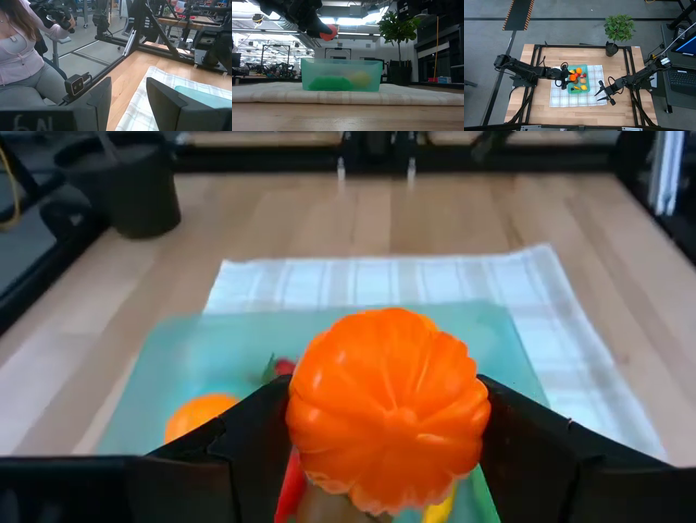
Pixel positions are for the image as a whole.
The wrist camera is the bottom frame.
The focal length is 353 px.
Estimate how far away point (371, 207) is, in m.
0.489
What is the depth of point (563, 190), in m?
0.503
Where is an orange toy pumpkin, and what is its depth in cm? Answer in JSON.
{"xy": [387, 406], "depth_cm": 7.4}
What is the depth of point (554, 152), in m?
0.536
